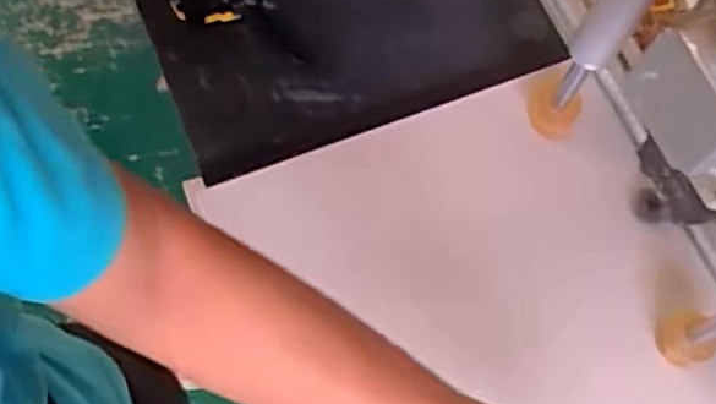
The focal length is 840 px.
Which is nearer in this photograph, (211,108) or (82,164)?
(82,164)

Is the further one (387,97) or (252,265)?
(387,97)

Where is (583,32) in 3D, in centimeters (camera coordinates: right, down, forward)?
(17.3, -13.1, 65.1)

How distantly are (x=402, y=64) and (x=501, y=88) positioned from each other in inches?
4.36

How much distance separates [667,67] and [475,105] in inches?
11.75

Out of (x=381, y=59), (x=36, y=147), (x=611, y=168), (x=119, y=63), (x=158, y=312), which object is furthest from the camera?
(x=119, y=63)

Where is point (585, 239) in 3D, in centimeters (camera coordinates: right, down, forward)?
(20.4, 3.3, 76.2)

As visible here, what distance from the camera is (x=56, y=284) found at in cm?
35.2

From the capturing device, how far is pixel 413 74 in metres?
0.81

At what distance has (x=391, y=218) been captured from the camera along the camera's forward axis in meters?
0.79

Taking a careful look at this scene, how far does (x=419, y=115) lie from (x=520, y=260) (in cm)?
16.3

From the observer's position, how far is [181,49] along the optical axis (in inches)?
30.72

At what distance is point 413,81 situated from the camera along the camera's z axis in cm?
80.6

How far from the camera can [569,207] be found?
29.98 inches

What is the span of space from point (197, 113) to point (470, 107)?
253 millimetres

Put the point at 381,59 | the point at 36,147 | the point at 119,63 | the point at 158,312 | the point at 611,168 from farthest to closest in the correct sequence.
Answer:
the point at 119,63, the point at 381,59, the point at 611,168, the point at 158,312, the point at 36,147

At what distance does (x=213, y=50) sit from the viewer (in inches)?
31.15

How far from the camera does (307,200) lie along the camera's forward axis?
2.510ft

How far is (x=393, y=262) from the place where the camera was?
79.1cm

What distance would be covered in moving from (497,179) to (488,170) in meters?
0.01

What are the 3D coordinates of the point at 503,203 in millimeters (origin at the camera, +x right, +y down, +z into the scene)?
(133, 1, 776)

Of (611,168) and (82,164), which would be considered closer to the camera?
(82,164)

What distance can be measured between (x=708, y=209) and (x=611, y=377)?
8.30 inches
